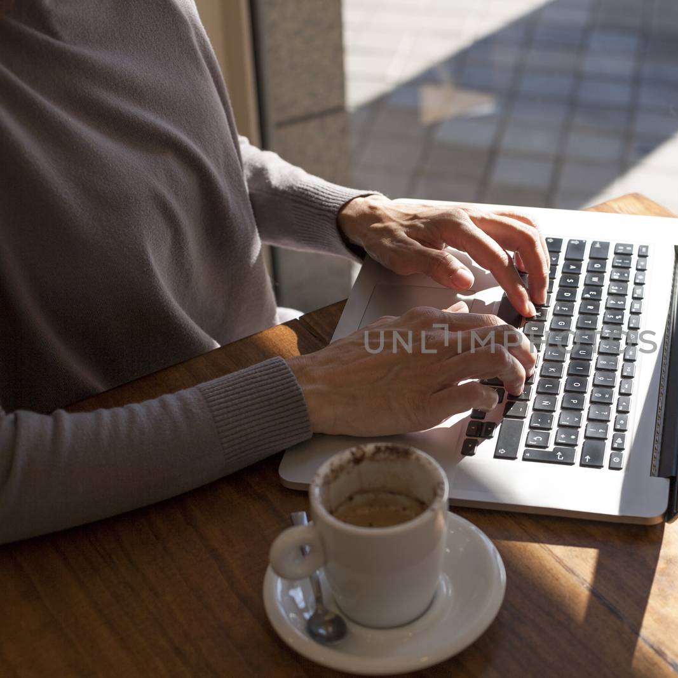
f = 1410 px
For the coffee cup at (373, 533), the width is 8.3 cm.
When the metal spoon at (321, 615) and the laptop keyboard at (576, 362) are compared by camera distance, the farther is the laptop keyboard.
